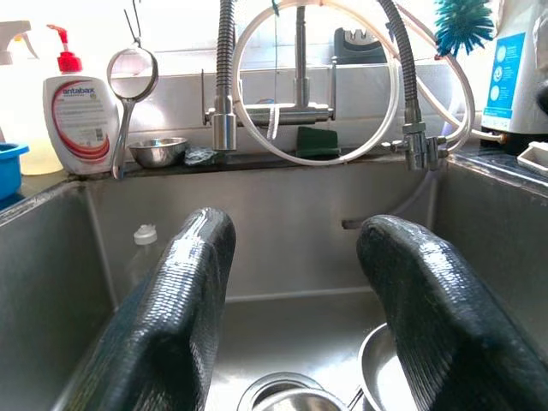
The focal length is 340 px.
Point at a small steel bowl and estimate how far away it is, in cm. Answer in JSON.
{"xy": [158, 151], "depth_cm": 47.2}
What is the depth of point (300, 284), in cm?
55.1
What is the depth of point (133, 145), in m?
0.492
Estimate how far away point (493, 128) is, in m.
0.484
